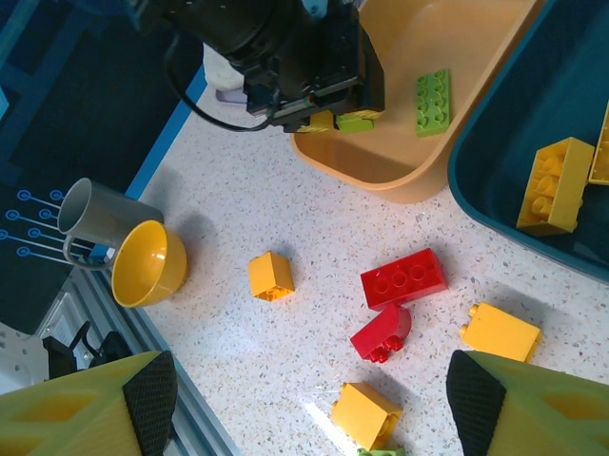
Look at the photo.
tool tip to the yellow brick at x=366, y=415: 0.212m.
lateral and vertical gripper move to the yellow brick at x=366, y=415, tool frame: 0.043m to the right, 0.171m down.
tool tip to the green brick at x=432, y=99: 0.327m.
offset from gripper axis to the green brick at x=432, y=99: 0.117m to the right, 0.030m up.
